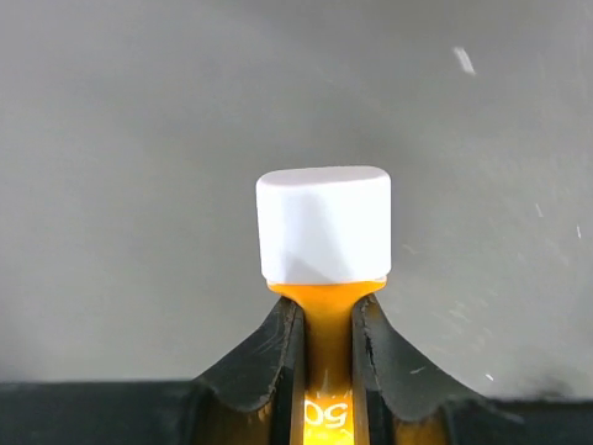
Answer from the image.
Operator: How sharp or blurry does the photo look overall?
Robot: Somewhat soft and blurry
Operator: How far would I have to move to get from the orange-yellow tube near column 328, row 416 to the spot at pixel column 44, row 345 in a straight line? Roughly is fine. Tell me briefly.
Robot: Around 0.27 m, point to point.
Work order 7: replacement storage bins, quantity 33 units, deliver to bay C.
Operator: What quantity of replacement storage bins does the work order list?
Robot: The work order lists 33 units.
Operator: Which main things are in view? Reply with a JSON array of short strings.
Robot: ["orange tube with a white cap", "dark gripper fingers", "grey surface"]
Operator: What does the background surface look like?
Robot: Plain grey with a few pale marks
